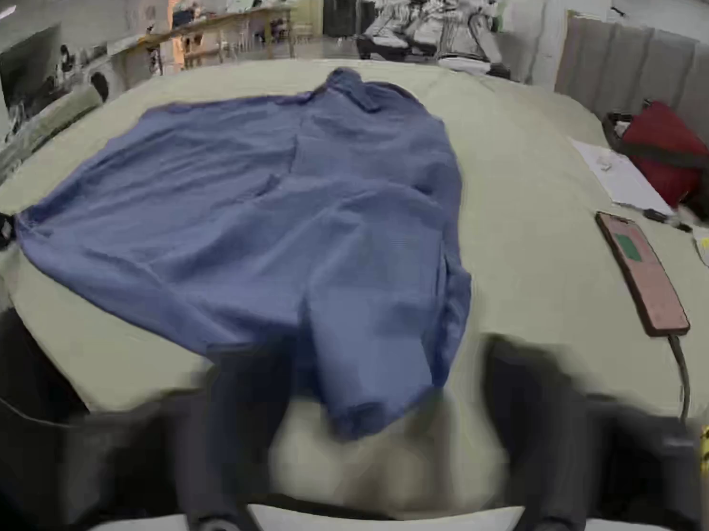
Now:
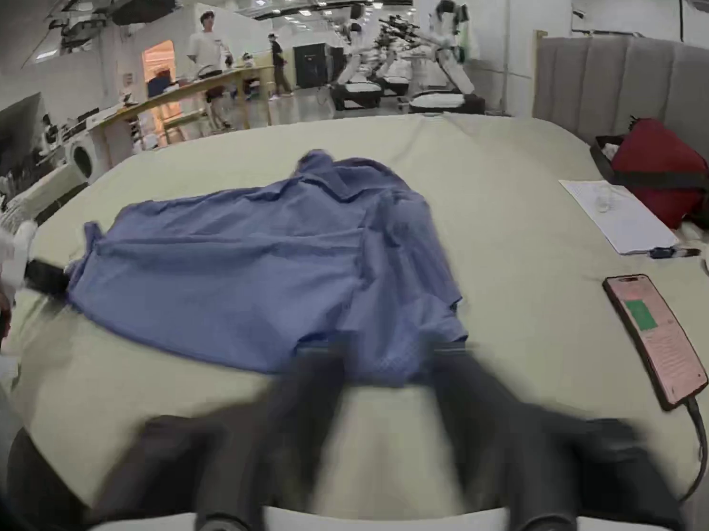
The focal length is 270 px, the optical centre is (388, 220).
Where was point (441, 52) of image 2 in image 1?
[474, 18]
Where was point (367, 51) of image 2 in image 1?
[399, 6]
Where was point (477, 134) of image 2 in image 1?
[498, 90]
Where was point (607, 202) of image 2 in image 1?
[609, 162]
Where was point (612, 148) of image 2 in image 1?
[623, 125]
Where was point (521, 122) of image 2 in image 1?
[541, 90]
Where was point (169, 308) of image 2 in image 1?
[191, 178]
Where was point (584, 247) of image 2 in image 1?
[582, 187]
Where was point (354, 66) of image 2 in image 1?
[383, 20]
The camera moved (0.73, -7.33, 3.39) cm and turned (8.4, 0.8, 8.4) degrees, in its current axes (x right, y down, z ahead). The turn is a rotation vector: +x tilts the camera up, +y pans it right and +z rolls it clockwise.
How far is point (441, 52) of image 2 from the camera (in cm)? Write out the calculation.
Same point in image 1: (474, 18)
Lens distortion: too large to triangulate
Depth ≈ 208.8 cm
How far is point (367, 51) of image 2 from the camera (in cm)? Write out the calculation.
Same point in image 1: (399, 6)
Lens distortion: too large to triangulate
Depth ≈ 315.6 cm
